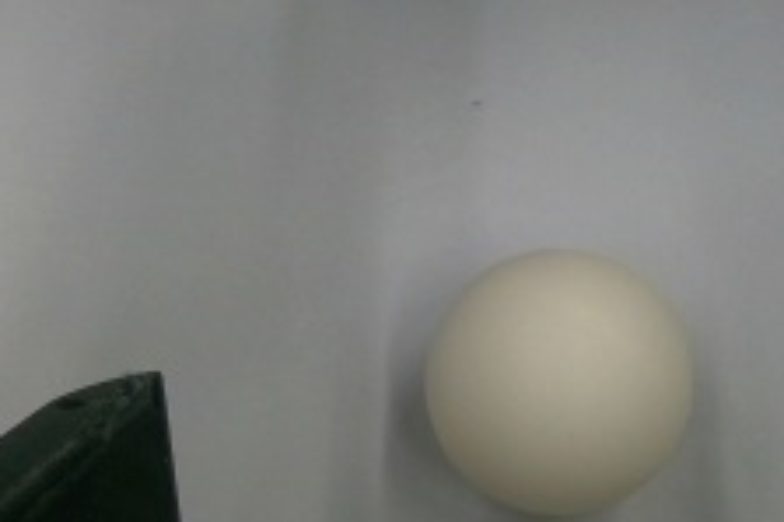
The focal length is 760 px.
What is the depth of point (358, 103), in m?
0.157
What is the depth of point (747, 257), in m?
0.144
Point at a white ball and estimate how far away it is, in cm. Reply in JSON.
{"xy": [561, 359], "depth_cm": 10.5}
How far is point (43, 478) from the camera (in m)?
0.063
